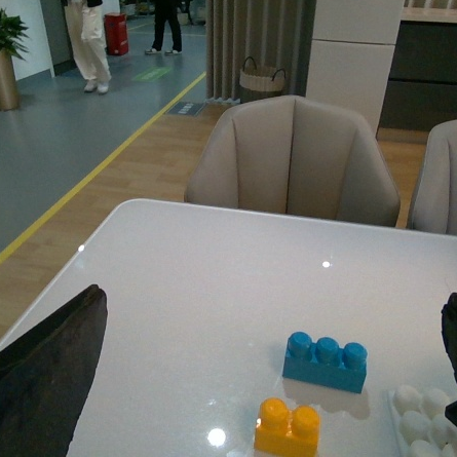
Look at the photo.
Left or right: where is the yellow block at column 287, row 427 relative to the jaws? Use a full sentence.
Compared with the jaws, the yellow block at column 287, row 427 is off to the right.
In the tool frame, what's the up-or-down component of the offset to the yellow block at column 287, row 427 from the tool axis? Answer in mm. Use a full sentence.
In the end effector frame, the vertical misalignment between the approach axis and the yellow block at column 287, row 427 is 302 mm down.
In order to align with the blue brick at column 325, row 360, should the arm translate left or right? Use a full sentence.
Relative to the gripper, the blue brick at column 325, row 360 is on the right.
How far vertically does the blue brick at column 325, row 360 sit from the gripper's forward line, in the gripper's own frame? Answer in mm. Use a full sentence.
The end-effector-frame vertical offset from the gripper line to the blue brick at column 325, row 360 comes out to 305 mm down.
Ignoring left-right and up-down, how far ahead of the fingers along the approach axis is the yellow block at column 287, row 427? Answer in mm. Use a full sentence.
In the pointing direction, the distance still to close between the jaws and the yellow block at column 287, row 427 is 160 mm.
